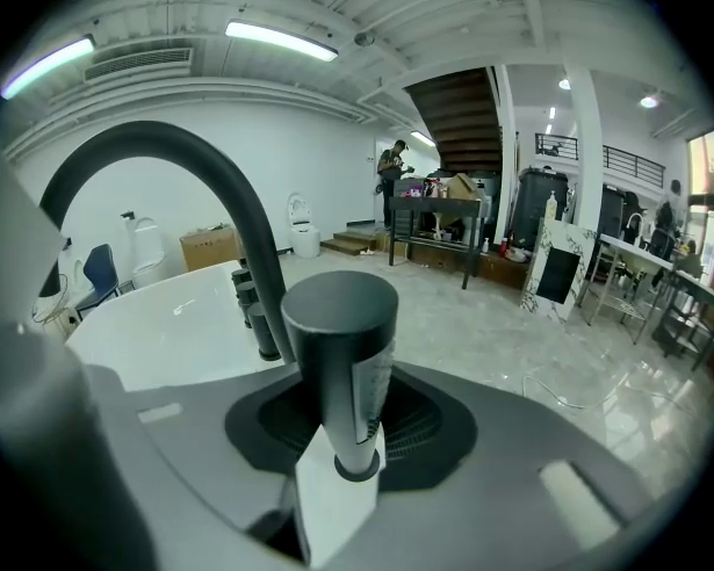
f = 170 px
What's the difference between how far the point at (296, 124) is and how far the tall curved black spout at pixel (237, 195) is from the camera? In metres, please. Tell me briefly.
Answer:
Roughly 2.11 meters farther from the camera.
